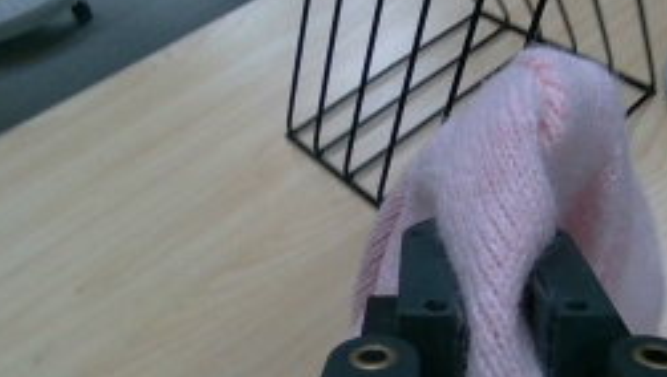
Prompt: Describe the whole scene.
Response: A dark gripper is holding a soft pink knitted item between its jaws. Behind it, a black wire basket or rack sits on a light wood-grain surface. A dark grey area is visible past the edge of the surface in the upper left.

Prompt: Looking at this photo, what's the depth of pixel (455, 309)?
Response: 78 mm

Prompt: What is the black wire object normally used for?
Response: Holding or storing things

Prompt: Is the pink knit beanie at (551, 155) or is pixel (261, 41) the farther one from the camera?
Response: Pixel (261, 41)

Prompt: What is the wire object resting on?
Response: A light wood-grain surface

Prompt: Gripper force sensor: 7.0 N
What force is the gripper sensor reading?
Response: The gripper force sensor reads 7.0 N.

